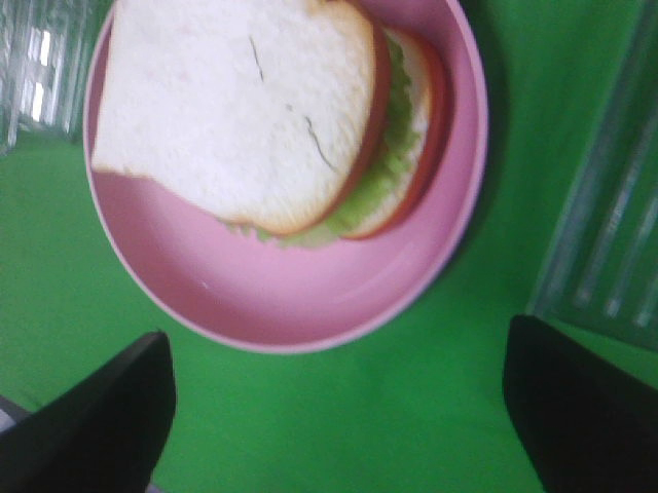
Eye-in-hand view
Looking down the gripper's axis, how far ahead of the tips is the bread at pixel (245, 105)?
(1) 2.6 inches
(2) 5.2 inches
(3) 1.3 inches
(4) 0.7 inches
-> (2)
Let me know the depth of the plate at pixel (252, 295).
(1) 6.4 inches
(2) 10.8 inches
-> (2)
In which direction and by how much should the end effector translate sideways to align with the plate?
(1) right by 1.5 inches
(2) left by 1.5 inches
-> (2)
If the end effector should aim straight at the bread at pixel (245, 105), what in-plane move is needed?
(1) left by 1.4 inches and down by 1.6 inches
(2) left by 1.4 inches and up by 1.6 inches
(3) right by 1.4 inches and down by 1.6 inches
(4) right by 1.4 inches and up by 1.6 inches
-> (2)
